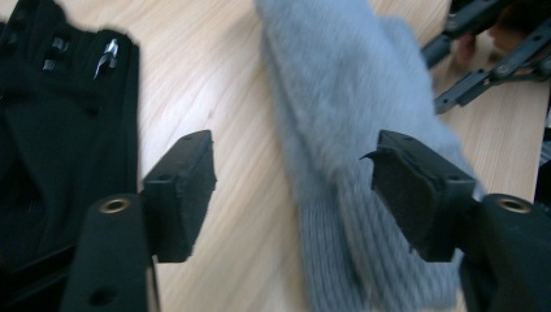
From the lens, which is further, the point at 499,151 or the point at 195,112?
the point at 499,151

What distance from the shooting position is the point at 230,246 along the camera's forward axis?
0.163 m

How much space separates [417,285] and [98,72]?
0.708 ft

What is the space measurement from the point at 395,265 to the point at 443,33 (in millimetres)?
175

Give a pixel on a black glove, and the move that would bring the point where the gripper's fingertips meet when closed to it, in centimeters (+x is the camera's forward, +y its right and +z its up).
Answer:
[57, 130], offset (4.6, -13.3, 1.6)

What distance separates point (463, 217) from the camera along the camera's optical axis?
0.236 feet

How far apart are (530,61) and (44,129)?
0.954 ft

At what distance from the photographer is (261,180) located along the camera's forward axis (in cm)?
18.2

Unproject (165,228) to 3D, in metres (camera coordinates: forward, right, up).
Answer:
(0.076, -0.030, -0.019)

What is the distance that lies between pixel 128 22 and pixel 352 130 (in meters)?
0.188

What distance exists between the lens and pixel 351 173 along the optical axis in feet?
0.515

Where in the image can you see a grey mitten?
(364,130)

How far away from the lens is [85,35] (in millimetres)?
190

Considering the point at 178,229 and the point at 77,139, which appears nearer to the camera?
the point at 178,229

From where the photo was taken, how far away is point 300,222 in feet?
0.566

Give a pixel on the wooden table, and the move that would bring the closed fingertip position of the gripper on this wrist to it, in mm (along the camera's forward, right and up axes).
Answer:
(213,83), offset (95, -55, 55)

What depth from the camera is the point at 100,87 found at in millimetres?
175

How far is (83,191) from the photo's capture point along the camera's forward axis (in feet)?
0.497

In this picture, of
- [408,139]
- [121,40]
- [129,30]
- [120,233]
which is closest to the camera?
[120,233]

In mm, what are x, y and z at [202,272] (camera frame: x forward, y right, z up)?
(155, -41, -64)
